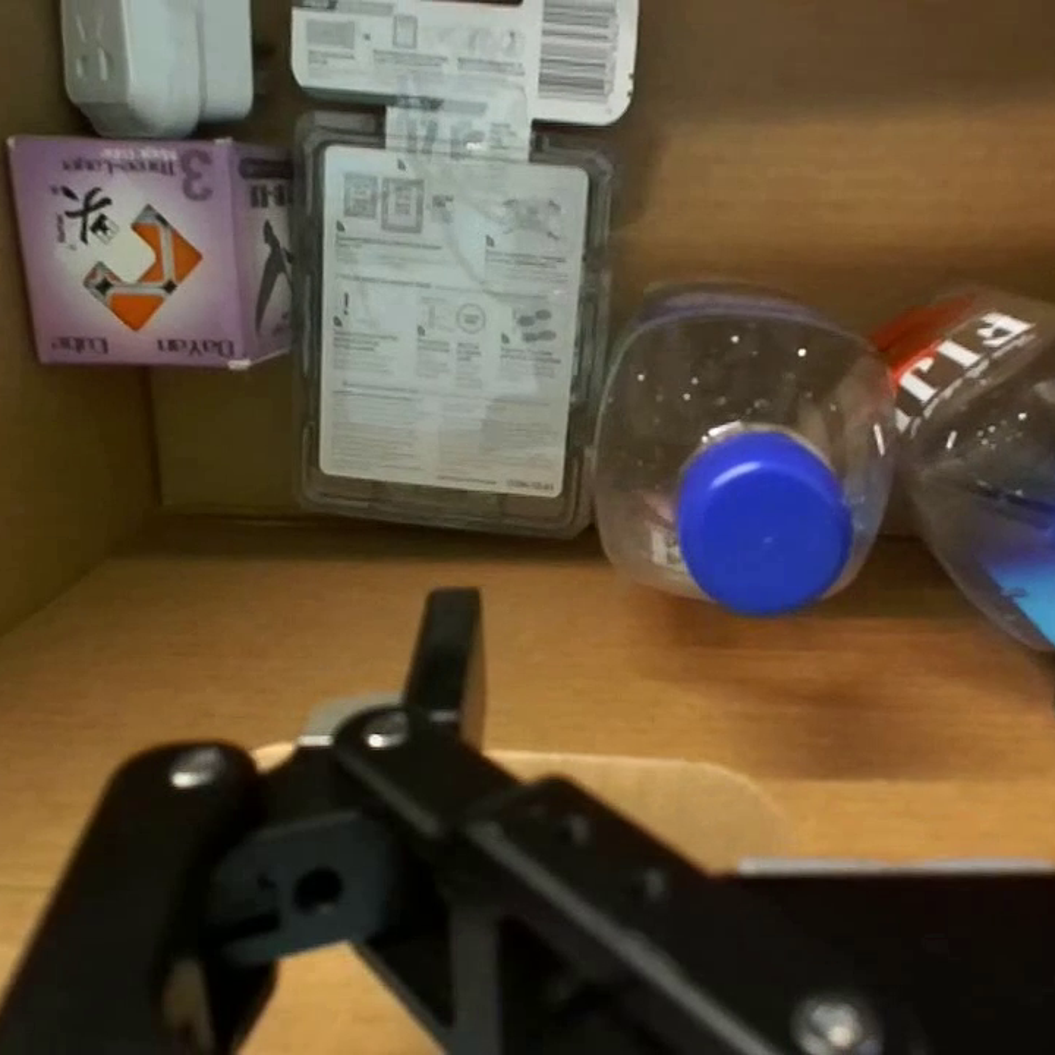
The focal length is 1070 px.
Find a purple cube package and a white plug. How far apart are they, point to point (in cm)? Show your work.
Purple cube package: pixel (128, 251), depth ≈ 29.3 cm
White plug: pixel (141, 60), depth ≈ 28.3 cm
Difference in the image plane ≈ 4.8 cm
Depth difference = 29.3 − 28.3 = 1.0 cm
Total distance = √(difference in the image plane² + depth difference²) = √(4.8² + 1.0²) = 4.9 cm
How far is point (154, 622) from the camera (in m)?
0.30
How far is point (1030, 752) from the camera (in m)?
0.23
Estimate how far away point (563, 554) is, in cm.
35.1
